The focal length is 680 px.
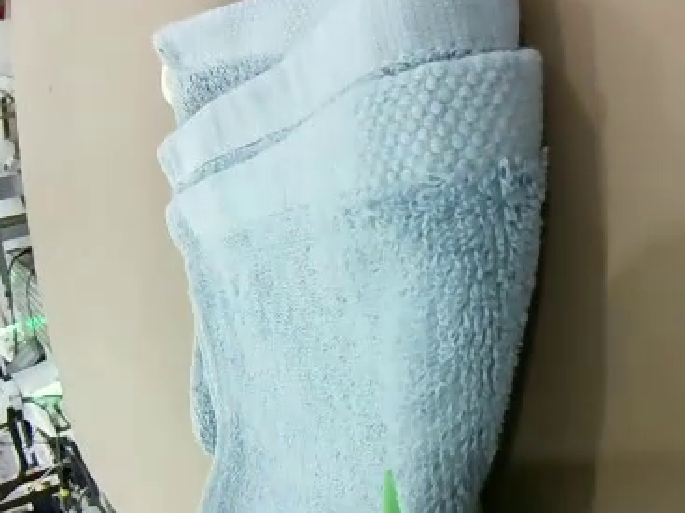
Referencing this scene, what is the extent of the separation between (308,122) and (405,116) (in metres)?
0.046

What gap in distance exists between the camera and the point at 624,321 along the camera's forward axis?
0.378ft

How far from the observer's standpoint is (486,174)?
0.109m

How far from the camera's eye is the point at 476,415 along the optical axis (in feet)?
0.386

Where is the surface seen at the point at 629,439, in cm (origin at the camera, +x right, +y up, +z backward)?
(5.5, -3.5, -11.8)

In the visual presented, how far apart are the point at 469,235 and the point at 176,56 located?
14.3 cm

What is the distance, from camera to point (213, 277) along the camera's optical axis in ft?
0.713

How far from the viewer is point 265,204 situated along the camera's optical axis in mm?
182

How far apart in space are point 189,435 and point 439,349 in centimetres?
26.5

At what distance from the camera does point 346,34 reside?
12.7cm

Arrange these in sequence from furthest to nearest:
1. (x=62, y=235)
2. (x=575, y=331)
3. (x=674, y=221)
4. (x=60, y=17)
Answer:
1. (x=62, y=235)
2. (x=60, y=17)
3. (x=575, y=331)
4. (x=674, y=221)

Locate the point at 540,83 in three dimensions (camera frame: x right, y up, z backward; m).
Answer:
(0.033, 0.031, -0.111)

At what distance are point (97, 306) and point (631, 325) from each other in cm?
42.5

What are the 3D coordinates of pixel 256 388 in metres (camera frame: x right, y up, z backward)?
(-0.028, -0.041, -0.209)

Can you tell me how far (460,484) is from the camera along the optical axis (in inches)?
4.62

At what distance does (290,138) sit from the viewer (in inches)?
6.51

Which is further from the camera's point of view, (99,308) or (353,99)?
(99,308)

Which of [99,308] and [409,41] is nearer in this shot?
[409,41]

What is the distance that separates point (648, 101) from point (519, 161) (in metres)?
0.024

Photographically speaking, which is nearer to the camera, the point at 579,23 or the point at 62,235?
the point at 579,23

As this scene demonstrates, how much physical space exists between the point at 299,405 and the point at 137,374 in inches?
10.03

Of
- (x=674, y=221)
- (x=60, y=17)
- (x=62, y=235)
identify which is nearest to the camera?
(x=674, y=221)

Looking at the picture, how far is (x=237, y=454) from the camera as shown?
22.4 centimetres
